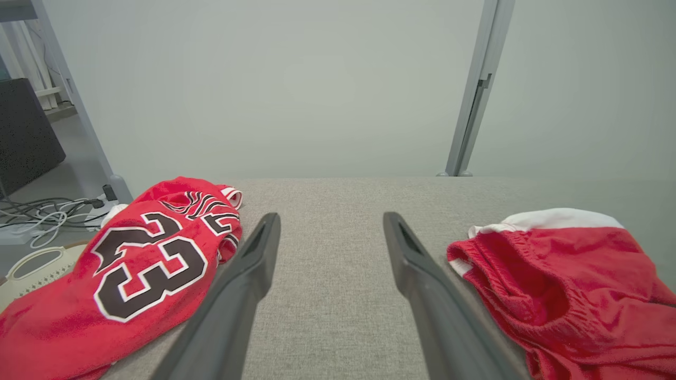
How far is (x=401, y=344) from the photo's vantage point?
19.0 cm

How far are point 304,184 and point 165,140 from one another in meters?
0.501

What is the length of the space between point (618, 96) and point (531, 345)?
0.843 metres

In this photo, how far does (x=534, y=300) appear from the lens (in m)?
0.185

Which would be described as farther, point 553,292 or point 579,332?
point 553,292

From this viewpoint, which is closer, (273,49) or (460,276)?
(460,276)

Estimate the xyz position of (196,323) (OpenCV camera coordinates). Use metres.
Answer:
(-0.034, 0.029, 0.060)

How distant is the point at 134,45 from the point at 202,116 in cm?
20.1

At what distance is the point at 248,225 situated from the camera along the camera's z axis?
1.043ft

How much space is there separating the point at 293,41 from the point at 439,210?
1.626 ft

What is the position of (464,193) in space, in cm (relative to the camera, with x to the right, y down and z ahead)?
(18.8, -1.3, 38.5)

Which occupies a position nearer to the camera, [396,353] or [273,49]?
[396,353]

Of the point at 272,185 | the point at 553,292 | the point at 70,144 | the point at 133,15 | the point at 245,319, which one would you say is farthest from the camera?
the point at 70,144

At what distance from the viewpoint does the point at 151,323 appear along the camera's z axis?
189 mm

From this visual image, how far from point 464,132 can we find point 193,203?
0.677m

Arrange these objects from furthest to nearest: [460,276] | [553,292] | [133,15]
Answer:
[133,15]
[460,276]
[553,292]

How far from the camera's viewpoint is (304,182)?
0.432 m

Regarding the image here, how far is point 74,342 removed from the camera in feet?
0.564

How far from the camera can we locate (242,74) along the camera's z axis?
604 mm

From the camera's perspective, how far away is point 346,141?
697mm

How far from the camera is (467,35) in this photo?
0.571 m

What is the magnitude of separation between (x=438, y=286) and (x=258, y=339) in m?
0.175

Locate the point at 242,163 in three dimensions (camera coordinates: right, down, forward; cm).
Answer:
(-26.7, -10.8, 72.2)
